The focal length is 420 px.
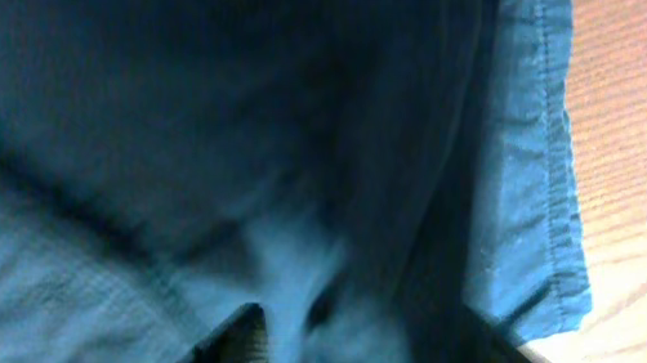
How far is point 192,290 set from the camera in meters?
0.21

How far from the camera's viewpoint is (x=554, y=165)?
7.30 inches

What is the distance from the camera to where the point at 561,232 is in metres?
0.20

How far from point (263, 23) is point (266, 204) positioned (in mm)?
77

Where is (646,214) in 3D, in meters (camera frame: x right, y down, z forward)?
(0.164, 0.017, 0.198)

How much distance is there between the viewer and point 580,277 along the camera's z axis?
0.21 metres

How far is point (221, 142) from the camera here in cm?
18.2

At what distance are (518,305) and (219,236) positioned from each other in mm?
157

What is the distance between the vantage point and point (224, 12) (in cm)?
15.8

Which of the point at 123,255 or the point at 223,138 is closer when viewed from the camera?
the point at 223,138

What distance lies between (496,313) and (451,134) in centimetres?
10.3

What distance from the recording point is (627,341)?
230 millimetres

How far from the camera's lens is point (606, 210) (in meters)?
0.20

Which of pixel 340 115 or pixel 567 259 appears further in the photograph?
pixel 567 259

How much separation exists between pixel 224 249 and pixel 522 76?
6.06 inches

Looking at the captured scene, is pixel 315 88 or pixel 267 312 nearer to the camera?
pixel 315 88

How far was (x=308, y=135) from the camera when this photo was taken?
180 mm

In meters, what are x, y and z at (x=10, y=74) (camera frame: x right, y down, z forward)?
(-0.117, -0.040, 0.166)

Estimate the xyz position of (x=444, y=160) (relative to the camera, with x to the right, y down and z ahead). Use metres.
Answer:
(0.053, -0.009, 0.181)

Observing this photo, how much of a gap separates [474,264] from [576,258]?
2.18 inches

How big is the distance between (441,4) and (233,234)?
0.13 meters
